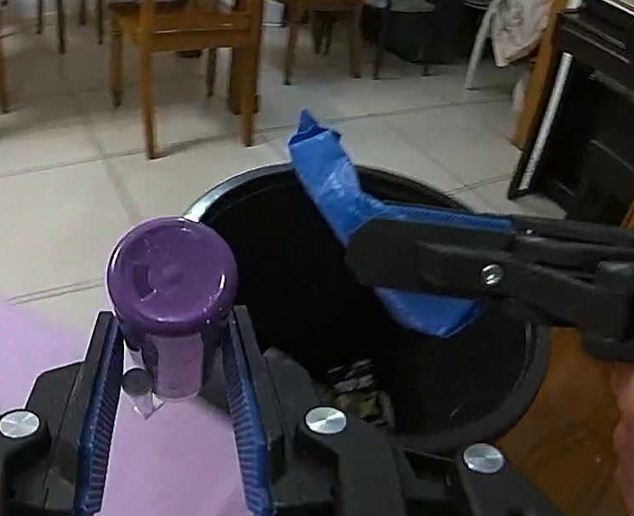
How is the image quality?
Somewhat soft and grainy
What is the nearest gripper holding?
A small container with a purple top
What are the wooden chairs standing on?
The wooden chairs are standing on a light tiled floor.
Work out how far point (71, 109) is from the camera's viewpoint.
2.04 metres
